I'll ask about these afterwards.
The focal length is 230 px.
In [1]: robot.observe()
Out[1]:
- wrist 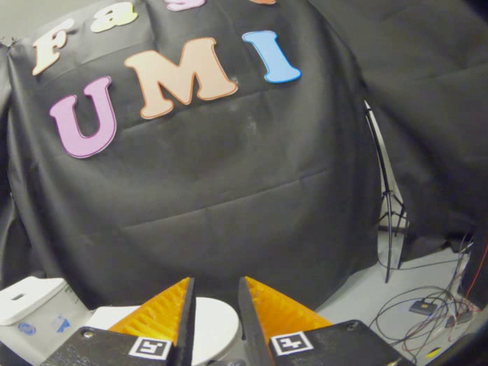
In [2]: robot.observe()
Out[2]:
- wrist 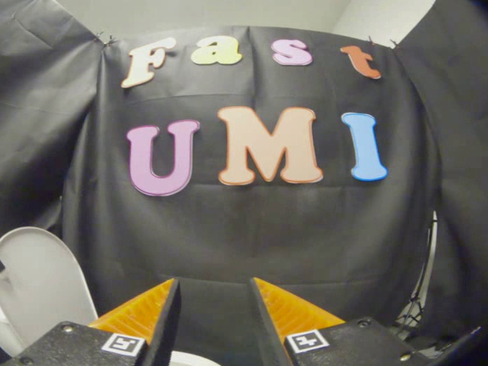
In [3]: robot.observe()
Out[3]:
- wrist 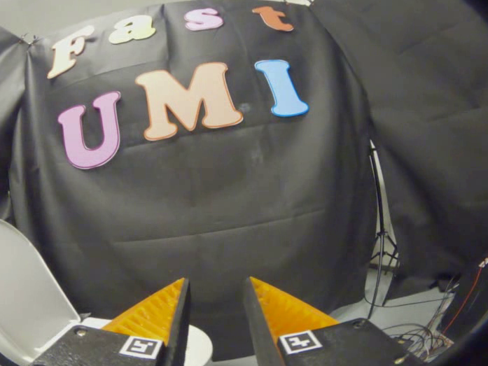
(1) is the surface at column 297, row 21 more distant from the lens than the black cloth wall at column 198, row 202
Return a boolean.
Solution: true
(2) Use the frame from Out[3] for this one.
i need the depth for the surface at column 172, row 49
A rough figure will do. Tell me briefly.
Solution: Maybe 0.74 m.
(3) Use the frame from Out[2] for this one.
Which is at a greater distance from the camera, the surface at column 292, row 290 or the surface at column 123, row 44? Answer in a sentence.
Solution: The surface at column 123, row 44 is further.
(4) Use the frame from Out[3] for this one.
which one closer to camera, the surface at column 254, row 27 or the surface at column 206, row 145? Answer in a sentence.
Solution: The surface at column 206, row 145 is closest.
